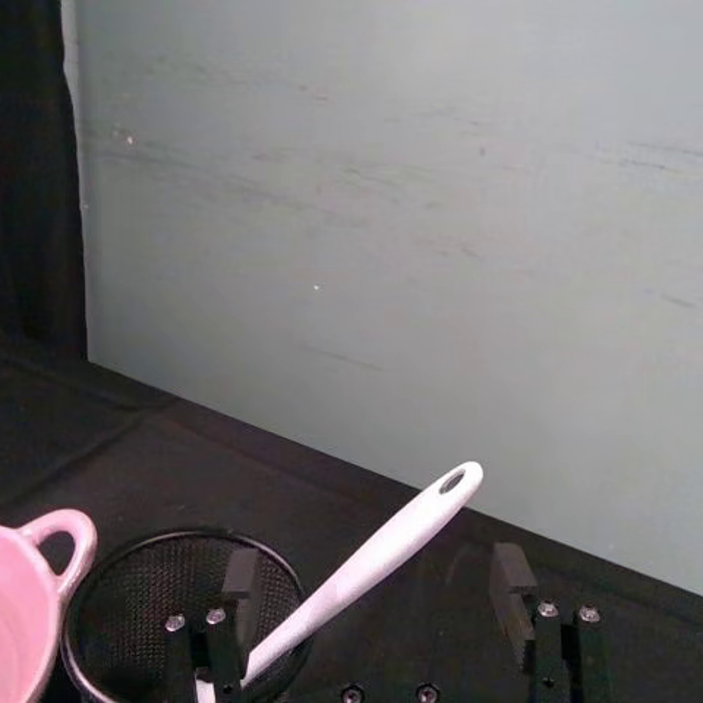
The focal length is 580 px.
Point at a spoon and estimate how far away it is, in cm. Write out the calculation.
Location: (374, 558)
Edges: (347, 561), (372, 588)
Size in the image = sqrt((372 - 347)**2 + (588 - 561)**2) = 37 px
Physical size ~ 1.3 cm
Depth = focal length * physical size / size in the image = 580 * 1.3 / 37 = 20.4 cm
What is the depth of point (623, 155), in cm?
60.3
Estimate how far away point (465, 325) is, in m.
0.730
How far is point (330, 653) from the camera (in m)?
0.324
